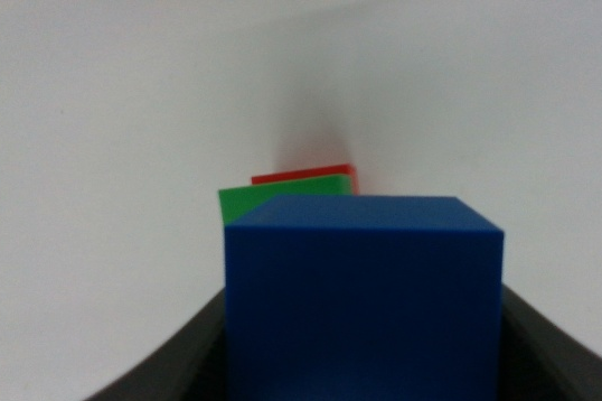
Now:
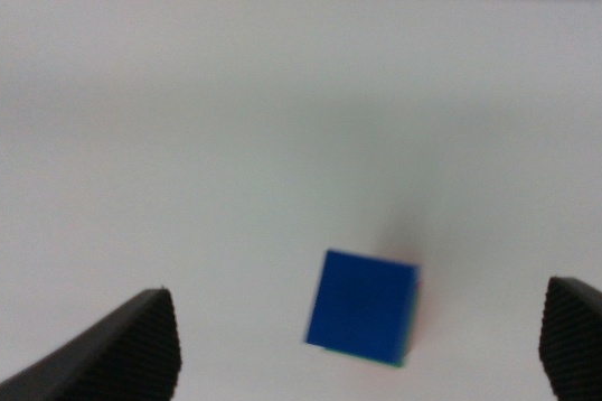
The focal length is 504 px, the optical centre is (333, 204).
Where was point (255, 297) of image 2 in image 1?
[126, 246]
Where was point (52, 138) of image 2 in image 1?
out of view
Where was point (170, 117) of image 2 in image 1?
out of view
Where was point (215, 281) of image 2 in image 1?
[63, 244]
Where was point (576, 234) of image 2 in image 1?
[519, 22]
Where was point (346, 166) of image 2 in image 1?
[187, 24]
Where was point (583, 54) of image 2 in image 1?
out of view
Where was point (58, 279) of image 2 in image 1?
out of view
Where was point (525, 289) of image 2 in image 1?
[472, 117]
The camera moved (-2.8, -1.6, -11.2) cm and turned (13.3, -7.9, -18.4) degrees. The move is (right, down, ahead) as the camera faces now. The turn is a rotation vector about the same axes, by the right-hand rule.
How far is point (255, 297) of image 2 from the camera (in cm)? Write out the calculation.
In image 1: (126, 246)
Lens distortion: small
With the camera's turn undone = (126, 246) rotated by (-13.3, 7.9, 18.4) degrees = (176, 304)
Disparity in x = 176 − 255 = -79 px
Pixels from centre = 176 − 333 = -157 px
Depth = (focal length × move right − pixels from centre × move ahead) ÷ disparity = (504 × (-2.8) − (-157) × (-11.2)) ÷ (-79) = (-1411.2 − 1758.4) ÷ (-79) = -3169.6 ÷ (-79) = 40.1 cm
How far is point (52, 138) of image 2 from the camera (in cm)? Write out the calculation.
In image 1: out of view, so can't triangulate
Depth by eye ≈ 46.9 cm
